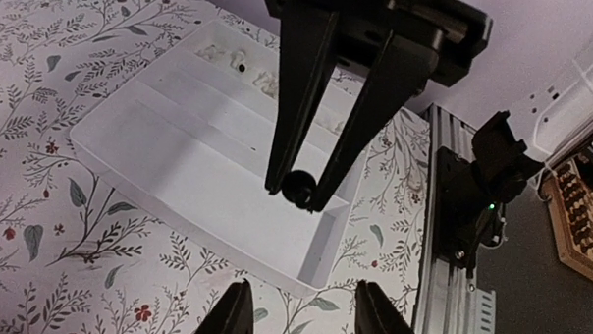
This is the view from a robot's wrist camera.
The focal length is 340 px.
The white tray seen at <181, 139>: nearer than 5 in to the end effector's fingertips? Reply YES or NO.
NO

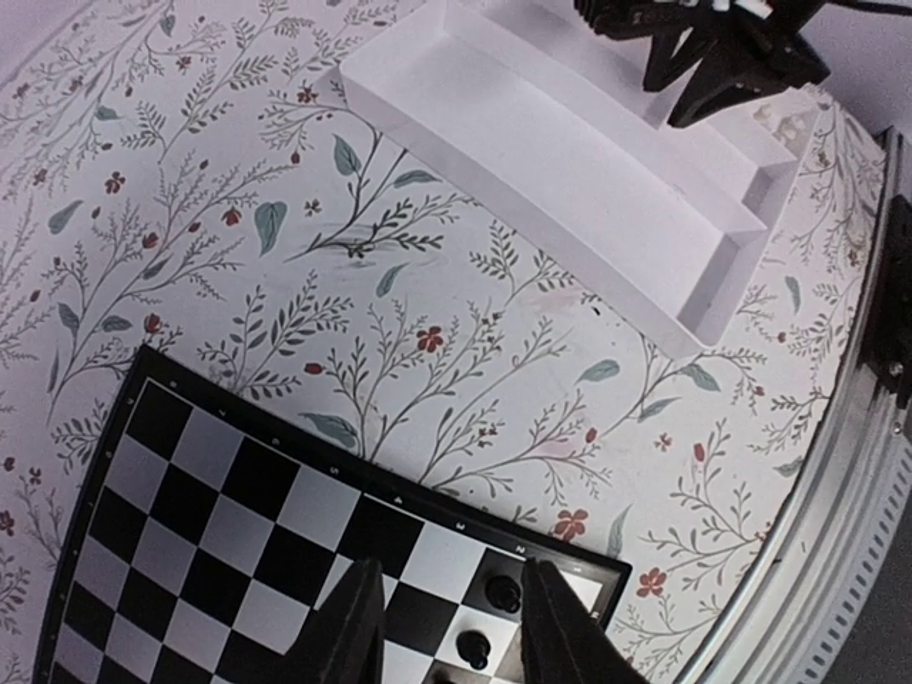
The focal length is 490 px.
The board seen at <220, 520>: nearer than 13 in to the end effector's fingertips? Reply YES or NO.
YES

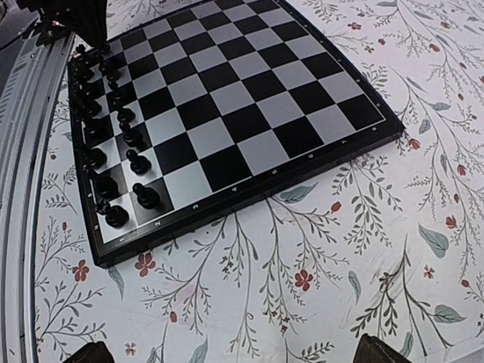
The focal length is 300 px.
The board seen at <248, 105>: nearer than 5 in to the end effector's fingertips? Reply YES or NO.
NO

